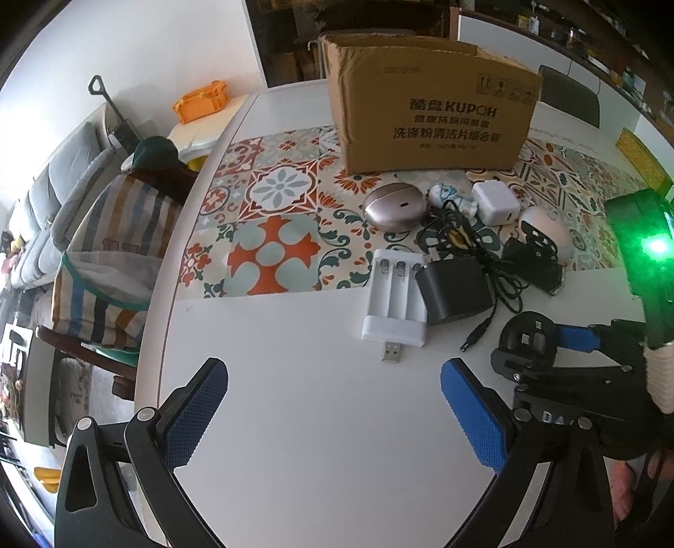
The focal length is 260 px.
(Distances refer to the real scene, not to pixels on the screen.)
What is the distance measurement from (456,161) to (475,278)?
173mm

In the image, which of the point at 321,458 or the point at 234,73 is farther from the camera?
the point at 234,73

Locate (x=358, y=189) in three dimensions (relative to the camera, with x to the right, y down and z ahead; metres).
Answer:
(0.027, -0.107, 0.270)

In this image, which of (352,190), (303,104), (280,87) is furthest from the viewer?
(280,87)

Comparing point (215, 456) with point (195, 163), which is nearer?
point (215, 456)

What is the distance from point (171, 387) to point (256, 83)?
161.2 cm

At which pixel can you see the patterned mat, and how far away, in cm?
[269, 223], 25.9 cm

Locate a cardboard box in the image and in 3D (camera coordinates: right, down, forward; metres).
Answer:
(434, 105), at (0.098, -0.177, 0.195)

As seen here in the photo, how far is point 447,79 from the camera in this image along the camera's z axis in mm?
166

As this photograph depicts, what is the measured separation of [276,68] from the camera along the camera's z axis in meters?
0.87

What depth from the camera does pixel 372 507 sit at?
0.435 feet

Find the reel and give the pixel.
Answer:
(528,344)

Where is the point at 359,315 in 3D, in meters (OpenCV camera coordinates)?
(0.020, 0.023, 0.203)

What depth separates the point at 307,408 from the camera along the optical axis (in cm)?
17.3

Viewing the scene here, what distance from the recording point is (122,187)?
0.27m

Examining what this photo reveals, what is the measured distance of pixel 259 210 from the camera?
27.1cm

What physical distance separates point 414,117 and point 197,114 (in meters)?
1.43

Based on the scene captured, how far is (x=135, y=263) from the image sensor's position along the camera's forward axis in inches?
10.68

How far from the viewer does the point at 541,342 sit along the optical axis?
0.14 meters

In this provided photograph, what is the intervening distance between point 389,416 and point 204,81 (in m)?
1.77
